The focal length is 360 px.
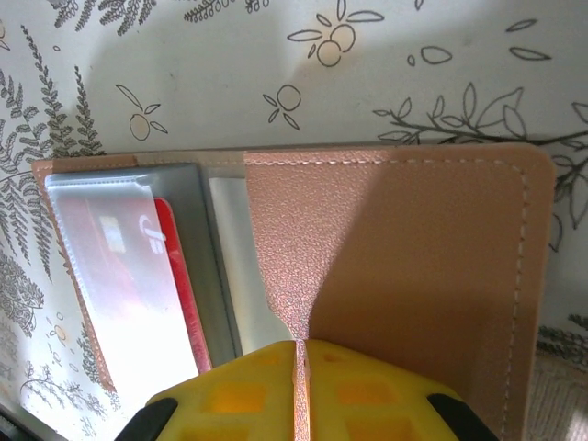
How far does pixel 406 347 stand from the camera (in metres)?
0.08

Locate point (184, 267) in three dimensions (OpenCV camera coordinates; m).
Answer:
(-0.030, 0.013, 0.094)

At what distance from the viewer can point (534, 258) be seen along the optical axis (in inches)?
2.48

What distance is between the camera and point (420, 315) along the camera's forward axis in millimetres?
76

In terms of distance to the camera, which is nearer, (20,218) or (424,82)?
(424,82)

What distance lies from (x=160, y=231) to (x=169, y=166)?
0.02m

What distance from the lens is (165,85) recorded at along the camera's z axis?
0.10 metres

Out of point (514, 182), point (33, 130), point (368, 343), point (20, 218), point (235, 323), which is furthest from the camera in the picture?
point (20, 218)

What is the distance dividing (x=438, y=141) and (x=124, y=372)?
0.13 meters

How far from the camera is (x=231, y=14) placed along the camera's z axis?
0.259 ft

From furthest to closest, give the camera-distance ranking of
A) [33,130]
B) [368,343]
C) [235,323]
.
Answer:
[33,130], [235,323], [368,343]

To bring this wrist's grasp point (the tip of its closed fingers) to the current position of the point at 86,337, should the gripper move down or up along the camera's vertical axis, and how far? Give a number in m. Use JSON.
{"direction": "down", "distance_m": 0.022}

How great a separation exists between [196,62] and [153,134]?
0.03 meters

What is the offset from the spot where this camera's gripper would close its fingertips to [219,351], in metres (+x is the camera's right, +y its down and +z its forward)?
(-0.025, 0.004, 0.015)

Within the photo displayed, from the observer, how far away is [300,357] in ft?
0.26

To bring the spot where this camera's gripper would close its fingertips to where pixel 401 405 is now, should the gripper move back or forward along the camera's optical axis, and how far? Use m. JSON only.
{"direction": "back", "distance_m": 0.034}

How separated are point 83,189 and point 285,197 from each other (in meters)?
0.06

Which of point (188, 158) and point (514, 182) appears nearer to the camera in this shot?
point (514, 182)

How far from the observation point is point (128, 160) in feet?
0.36

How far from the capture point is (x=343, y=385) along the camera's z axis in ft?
0.23

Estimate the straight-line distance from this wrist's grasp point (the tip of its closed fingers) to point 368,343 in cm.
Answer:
1.9

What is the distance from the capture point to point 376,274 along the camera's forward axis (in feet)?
0.25

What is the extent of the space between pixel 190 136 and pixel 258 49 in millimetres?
31

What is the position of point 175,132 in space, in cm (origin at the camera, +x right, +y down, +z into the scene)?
(-3.4, -2.4, 9.9)

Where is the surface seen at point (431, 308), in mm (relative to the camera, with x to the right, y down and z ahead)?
(28, 18, 74)

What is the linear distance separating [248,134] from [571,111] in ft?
0.21

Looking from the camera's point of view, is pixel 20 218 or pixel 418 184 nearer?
pixel 418 184
